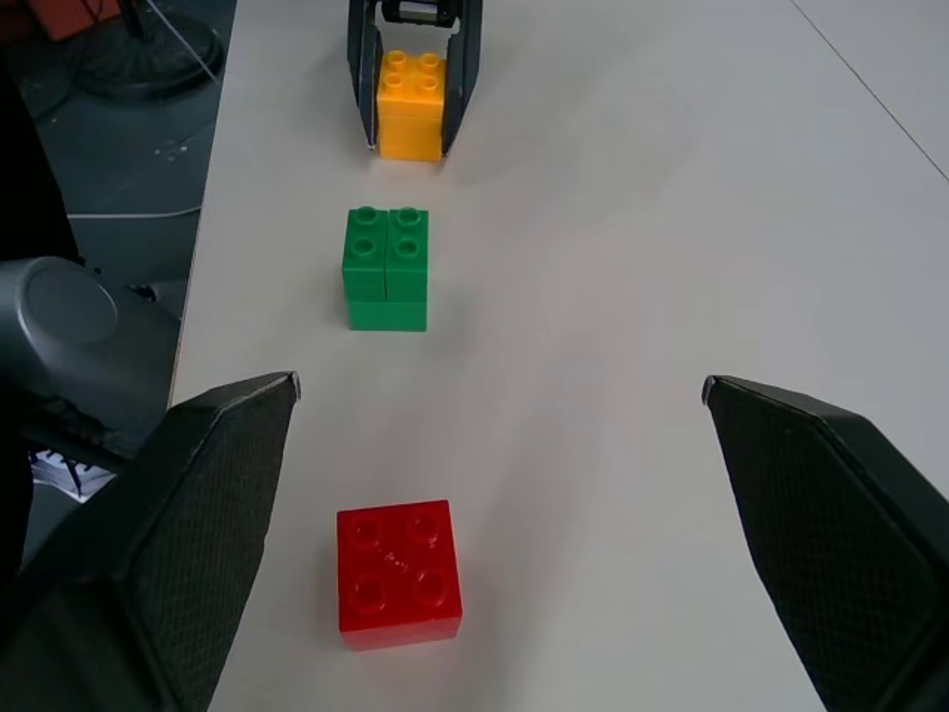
The camera is separated from the small green studded plastic brick at (407,252) by 8.2 inches.
To fit around the small green studded plastic brick at (407,252), the fingers should spread 0.6 inches.
End to end, the small green studded plastic brick at (407,252) spans about 1.3 inches.
In camera coordinates, the red cube has a depth of 5.8 inches.
